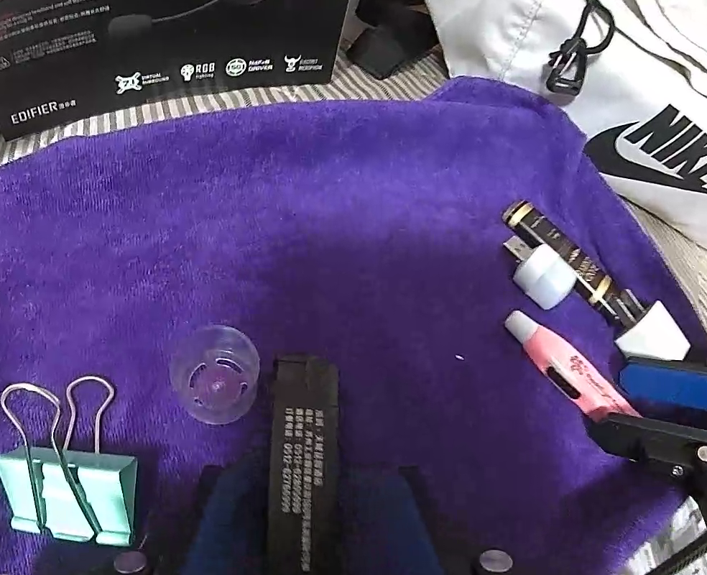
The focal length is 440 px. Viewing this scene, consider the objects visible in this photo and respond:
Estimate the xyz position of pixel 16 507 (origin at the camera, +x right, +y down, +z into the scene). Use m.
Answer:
(-0.097, 0.060, 0.088)

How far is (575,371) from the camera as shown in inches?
6.33

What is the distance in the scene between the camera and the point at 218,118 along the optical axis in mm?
169

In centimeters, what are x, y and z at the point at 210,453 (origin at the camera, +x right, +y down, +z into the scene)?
(-4.4, 5.0, 12.3)

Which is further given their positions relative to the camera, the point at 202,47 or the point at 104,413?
the point at 202,47

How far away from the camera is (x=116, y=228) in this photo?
159mm

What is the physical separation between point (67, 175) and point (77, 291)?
0.158ft

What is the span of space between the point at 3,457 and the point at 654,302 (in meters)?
0.266

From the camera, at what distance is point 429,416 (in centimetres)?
14.7

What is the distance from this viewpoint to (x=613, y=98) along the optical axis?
0.218 metres

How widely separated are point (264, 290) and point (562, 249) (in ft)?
0.483

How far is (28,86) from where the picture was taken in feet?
0.572

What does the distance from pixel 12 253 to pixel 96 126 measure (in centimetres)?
10.9

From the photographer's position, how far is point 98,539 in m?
0.095

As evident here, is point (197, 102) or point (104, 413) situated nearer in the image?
point (104, 413)

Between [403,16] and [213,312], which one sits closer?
[213,312]

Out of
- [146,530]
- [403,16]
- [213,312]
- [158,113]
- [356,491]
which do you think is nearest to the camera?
[146,530]

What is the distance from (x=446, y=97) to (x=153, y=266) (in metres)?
0.184

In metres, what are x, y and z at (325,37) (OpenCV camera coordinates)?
(-0.013, -0.157, 0.243)

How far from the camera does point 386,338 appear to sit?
161mm

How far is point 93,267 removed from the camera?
14.9 centimetres

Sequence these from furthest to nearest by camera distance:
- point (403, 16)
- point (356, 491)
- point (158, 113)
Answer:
point (403, 16) > point (158, 113) > point (356, 491)

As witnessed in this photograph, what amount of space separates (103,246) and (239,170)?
6.5 cm
